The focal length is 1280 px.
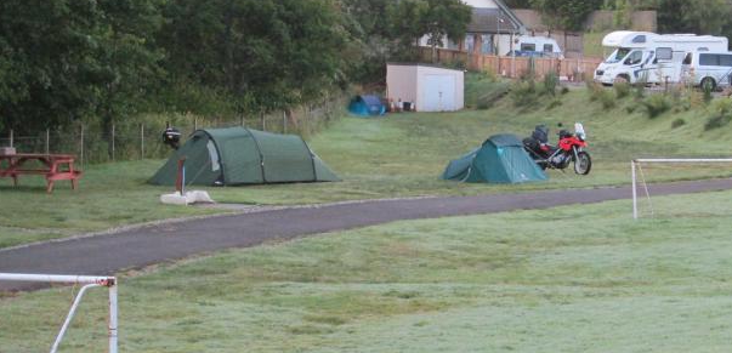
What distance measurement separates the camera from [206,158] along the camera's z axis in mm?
31179

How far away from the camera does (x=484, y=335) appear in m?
12.8

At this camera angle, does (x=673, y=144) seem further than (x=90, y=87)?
Yes

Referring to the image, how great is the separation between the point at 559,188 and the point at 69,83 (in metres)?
13.3

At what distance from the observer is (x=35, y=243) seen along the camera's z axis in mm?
19867

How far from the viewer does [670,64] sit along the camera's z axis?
65131 mm

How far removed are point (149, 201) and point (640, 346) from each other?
16.4 meters

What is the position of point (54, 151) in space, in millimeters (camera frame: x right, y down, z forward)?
(-8501, -695, 35087)

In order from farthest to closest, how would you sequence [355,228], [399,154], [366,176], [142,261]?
[399,154]
[366,176]
[355,228]
[142,261]

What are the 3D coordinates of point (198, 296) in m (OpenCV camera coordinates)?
(-2.09, 1.50, 16.08)

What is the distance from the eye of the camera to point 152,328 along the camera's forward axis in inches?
538

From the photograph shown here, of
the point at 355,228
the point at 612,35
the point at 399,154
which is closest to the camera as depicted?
the point at 355,228

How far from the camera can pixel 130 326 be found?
13669 mm

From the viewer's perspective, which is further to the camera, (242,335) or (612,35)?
(612,35)

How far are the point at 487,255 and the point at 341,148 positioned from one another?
2715 cm

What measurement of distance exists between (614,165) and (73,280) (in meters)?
31.6

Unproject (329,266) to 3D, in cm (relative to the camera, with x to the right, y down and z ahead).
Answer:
(-54, 134, 1920)

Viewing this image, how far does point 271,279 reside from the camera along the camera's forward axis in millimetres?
17803

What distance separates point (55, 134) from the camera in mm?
35648

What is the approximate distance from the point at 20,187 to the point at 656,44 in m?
43.7

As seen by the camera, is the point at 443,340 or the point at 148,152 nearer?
the point at 443,340

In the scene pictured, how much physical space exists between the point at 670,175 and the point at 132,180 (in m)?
14.2

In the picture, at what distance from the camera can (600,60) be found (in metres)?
79.6
